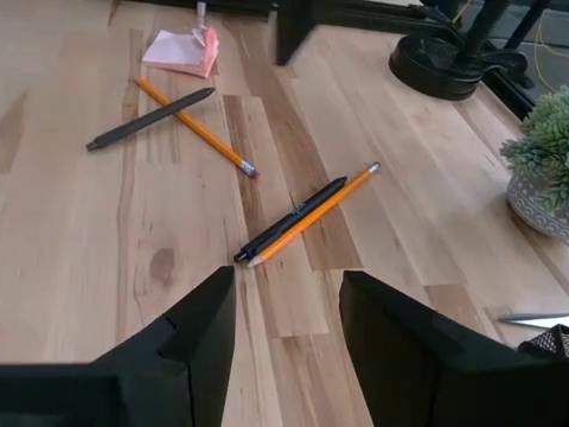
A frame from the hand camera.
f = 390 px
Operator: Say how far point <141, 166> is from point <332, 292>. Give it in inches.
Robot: ~7.4in
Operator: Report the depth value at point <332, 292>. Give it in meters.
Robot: ~0.284m
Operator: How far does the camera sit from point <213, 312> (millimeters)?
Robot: ~74mm
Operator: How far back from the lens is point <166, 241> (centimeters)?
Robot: ~27.7cm
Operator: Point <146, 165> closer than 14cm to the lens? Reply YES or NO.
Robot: NO
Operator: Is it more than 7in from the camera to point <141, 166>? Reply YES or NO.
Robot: YES
